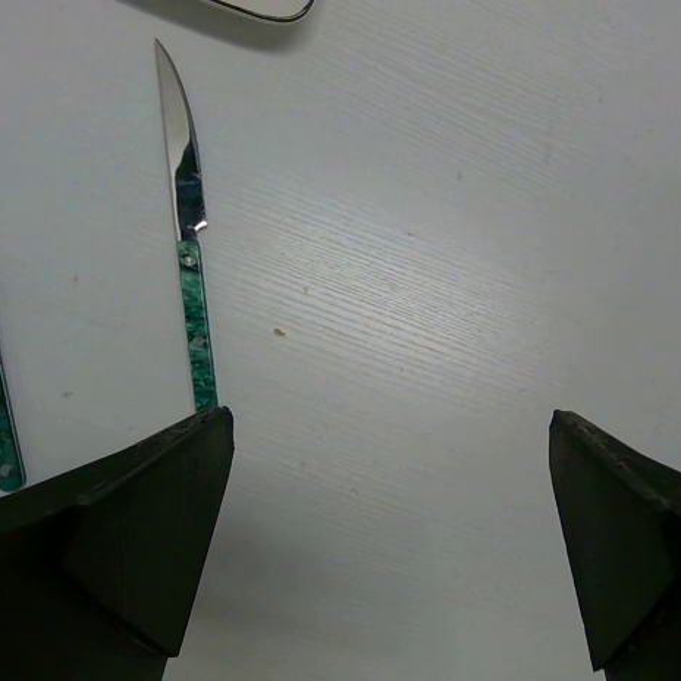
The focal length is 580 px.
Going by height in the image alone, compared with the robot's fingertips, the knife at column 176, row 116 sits higher.
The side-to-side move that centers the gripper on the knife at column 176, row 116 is 0.132m to the left.
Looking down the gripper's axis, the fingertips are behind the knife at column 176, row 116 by 0.239m.
